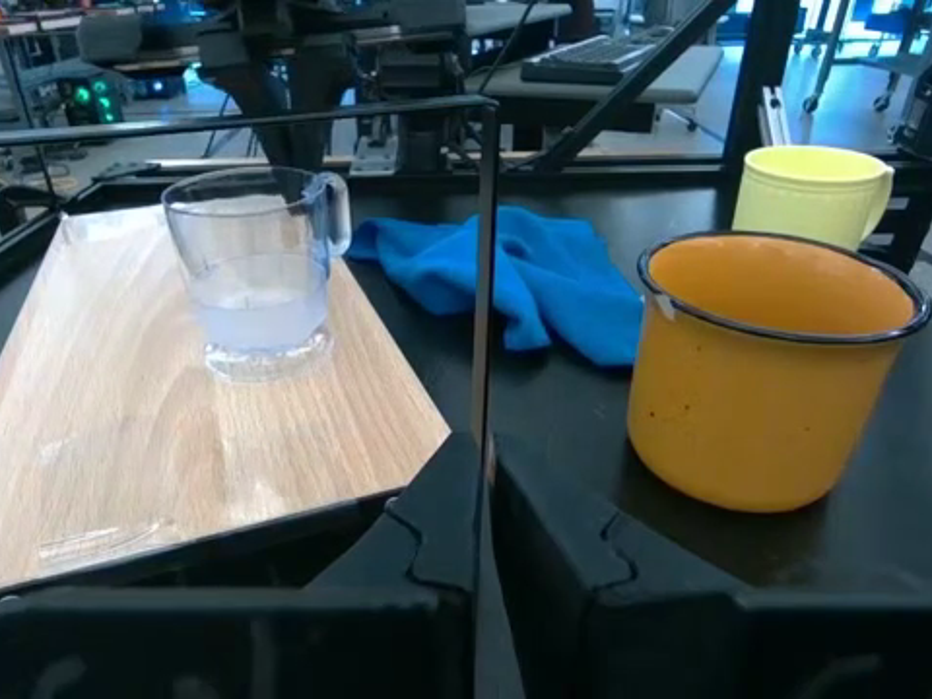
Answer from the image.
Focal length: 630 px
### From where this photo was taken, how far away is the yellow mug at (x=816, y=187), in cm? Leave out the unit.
41.2

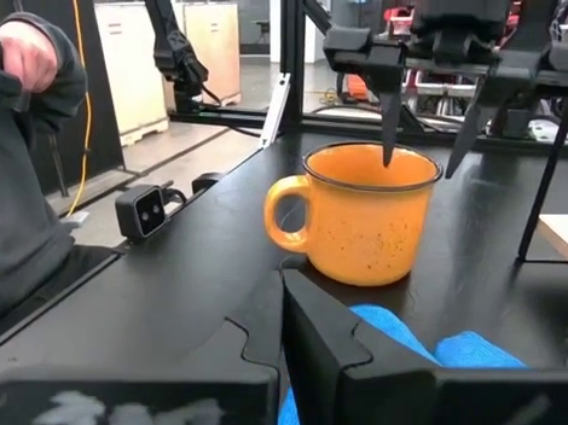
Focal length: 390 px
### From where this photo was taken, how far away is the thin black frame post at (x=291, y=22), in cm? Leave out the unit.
65.2

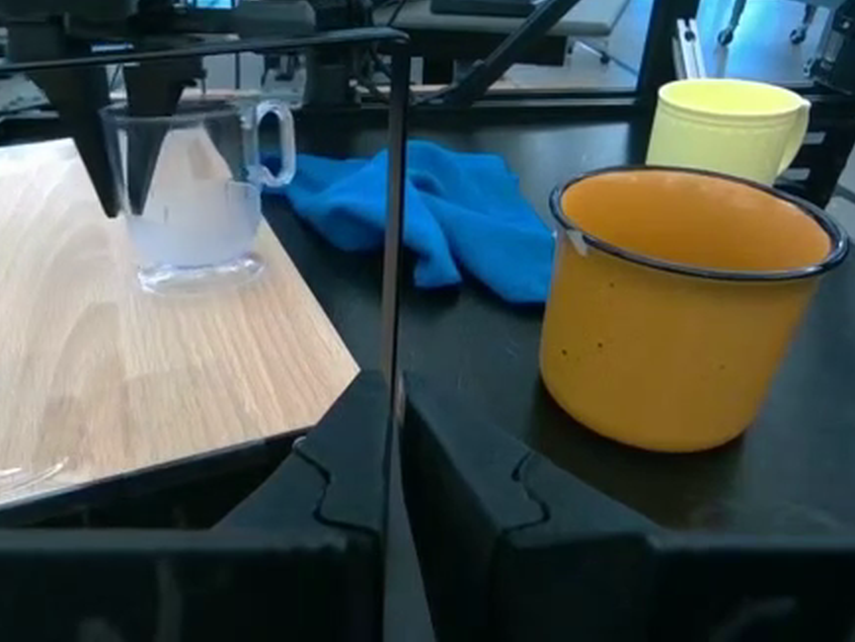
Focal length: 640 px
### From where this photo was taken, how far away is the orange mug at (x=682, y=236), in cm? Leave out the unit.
31.2

